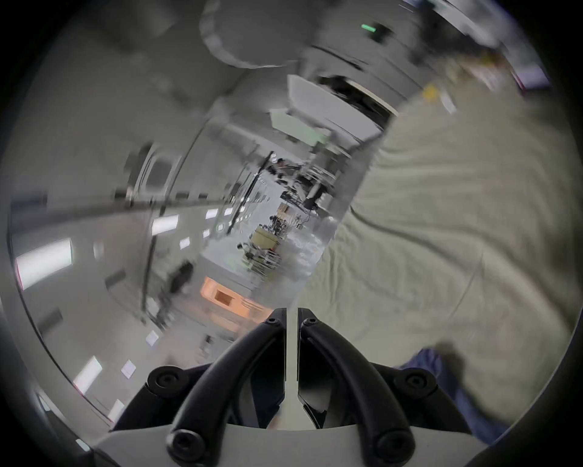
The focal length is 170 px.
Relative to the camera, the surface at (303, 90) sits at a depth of 78 inches.
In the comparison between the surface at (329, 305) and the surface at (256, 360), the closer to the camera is the surface at (256, 360).
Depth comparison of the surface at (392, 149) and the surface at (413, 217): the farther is the surface at (392, 149).
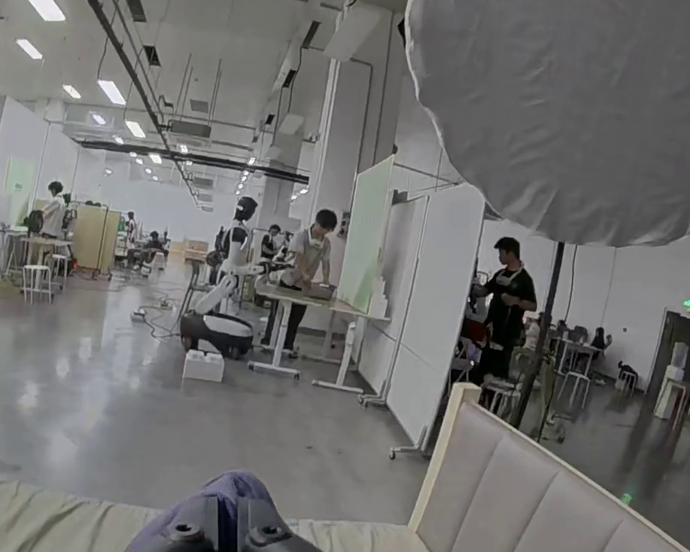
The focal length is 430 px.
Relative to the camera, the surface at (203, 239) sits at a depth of 260 inches.
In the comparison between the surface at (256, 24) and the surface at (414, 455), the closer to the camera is the surface at (414, 455).
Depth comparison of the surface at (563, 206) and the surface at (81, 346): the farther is the surface at (81, 346).
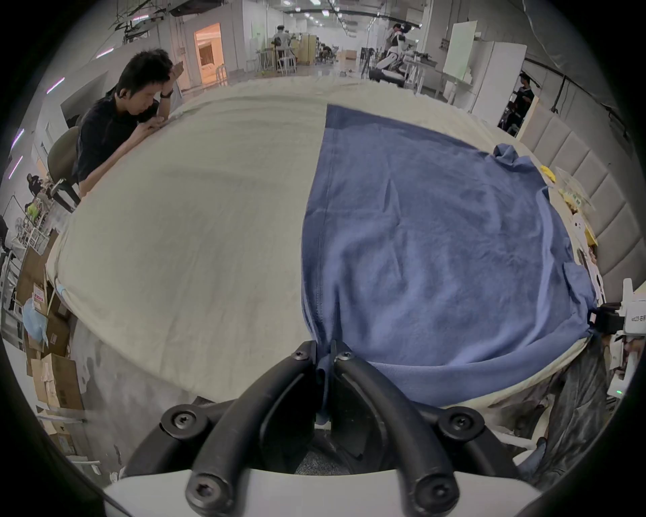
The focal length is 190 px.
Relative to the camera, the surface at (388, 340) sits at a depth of 5 inches.
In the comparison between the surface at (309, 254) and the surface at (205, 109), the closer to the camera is the surface at (309, 254).
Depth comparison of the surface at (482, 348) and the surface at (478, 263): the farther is the surface at (478, 263).
